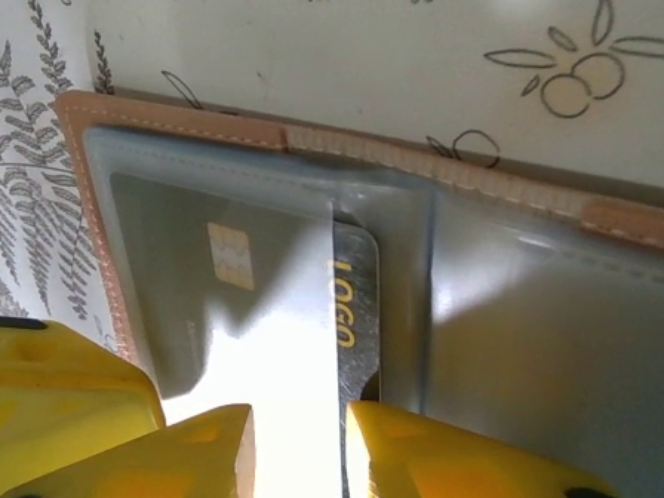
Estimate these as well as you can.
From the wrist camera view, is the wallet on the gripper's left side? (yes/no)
no
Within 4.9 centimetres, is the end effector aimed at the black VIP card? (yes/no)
yes
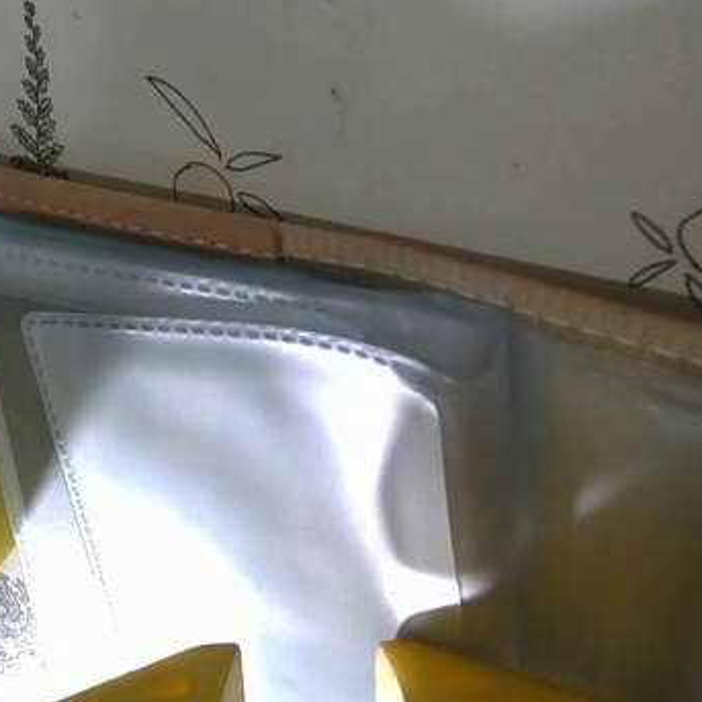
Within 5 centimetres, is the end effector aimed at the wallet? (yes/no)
yes
